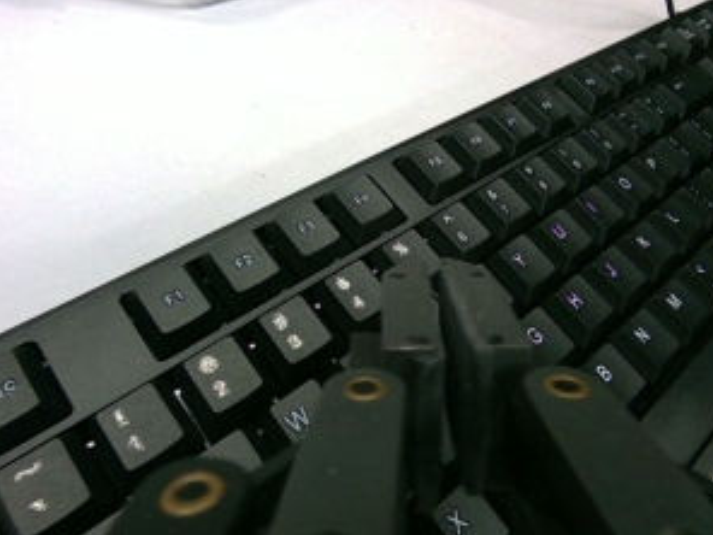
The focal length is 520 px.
Question: Of the spot at (653, 78) and the spot at (458, 514), which one is farther from the camera?
Answer: I'd go with the spot at (653, 78).

Question: is the spot at (319, 116) behind the spot at (658, 259) depth-wise
Answer: yes

Question: the depth at the spot at (576, 321)?
Answer: It's roughly 140 millimeters from the lens.

Question: What distance is the spot at (160, 32) from the camera at?
Answer: Maybe 206 millimeters.

